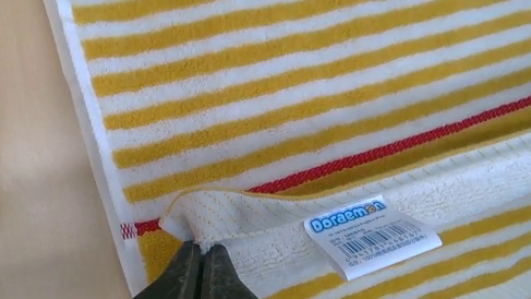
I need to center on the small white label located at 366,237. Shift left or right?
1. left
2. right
2
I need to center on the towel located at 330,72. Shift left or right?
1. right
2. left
1
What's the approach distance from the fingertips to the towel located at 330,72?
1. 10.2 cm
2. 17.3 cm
1
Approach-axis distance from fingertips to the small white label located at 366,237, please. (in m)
0.010 m.
